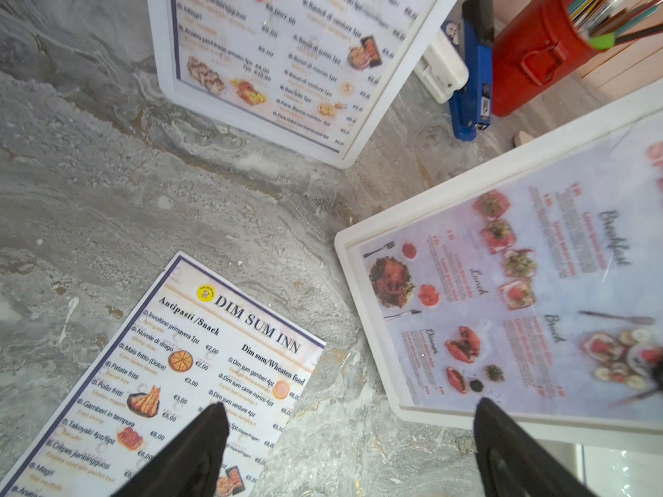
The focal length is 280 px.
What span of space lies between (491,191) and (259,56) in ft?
0.581

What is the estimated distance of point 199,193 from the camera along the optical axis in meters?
0.235

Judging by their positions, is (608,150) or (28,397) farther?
(28,397)

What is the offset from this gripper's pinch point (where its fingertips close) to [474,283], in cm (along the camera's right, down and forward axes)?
(8.9, -3.0, 8.6)

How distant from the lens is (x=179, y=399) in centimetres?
20.8

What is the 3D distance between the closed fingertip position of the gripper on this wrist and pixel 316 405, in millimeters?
165

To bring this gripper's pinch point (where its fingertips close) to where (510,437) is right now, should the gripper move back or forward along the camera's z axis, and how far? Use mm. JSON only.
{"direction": "back", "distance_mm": 24}

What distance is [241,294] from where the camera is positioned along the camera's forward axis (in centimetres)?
23.2

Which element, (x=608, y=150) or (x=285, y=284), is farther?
(x=285, y=284)

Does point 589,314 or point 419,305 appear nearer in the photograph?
point 589,314

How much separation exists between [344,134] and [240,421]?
9.24 inches

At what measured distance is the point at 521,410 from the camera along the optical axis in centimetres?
16.9

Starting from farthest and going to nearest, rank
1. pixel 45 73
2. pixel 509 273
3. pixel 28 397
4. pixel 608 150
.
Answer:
pixel 45 73 > pixel 28 397 > pixel 509 273 > pixel 608 150

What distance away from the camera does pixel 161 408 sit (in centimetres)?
20.4

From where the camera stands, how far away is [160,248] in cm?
22.0

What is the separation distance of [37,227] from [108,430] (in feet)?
0.441

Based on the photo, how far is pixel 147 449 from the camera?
0.197m

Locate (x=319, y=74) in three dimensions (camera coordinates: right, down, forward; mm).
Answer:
(-8, -118, 205)

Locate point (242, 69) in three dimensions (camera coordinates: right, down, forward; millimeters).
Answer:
(-63, -121, 208)

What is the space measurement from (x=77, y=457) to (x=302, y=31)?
0.292 meters

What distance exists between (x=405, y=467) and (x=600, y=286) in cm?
22.7

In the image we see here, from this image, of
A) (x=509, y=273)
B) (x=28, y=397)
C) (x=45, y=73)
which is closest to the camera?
(x=509, y=273)

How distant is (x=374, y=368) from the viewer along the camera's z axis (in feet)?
0.859

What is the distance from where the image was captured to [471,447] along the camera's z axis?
28.4 cm

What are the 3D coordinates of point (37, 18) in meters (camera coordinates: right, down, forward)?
(-0.209, -0.154, 0.217)

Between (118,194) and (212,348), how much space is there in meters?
0.127

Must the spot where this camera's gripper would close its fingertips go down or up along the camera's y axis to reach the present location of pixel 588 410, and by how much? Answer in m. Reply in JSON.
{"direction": "down", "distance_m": 0.030}
